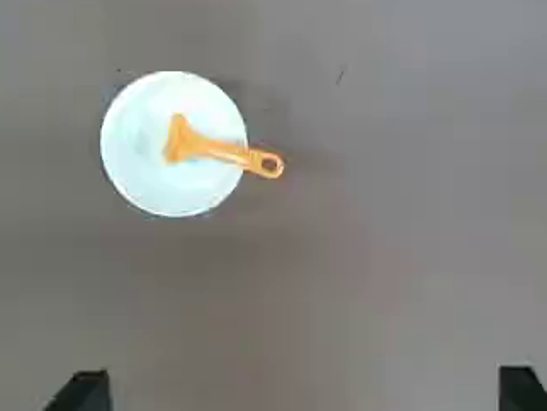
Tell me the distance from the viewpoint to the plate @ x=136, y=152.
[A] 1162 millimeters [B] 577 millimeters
[B] 577 millimeters

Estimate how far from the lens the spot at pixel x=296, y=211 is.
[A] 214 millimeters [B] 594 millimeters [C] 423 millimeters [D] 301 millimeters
[B] 594 millimeters

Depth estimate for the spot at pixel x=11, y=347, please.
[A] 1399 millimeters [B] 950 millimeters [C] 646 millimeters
[C] 646 millimeters

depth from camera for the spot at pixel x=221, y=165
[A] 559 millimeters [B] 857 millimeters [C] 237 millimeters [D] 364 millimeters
[A] 559 millimeters

